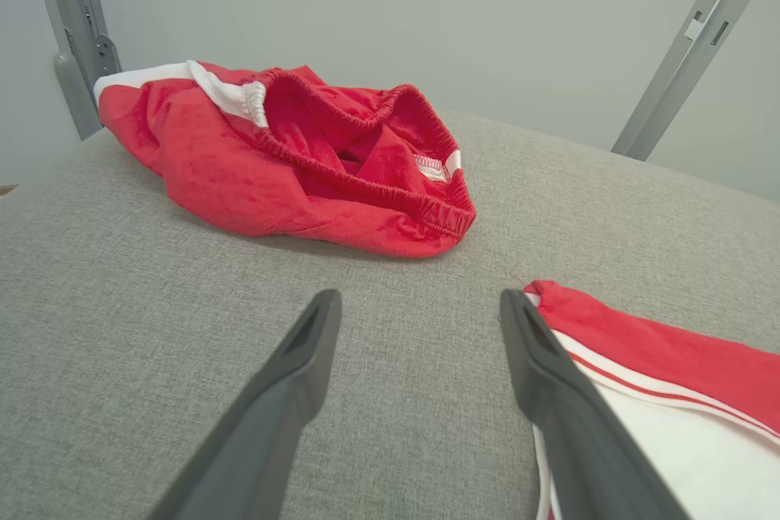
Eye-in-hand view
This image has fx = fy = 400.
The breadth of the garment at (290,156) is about 93 mm.
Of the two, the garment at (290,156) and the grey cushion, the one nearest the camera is the grey cushion.
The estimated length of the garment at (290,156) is 230 mm.
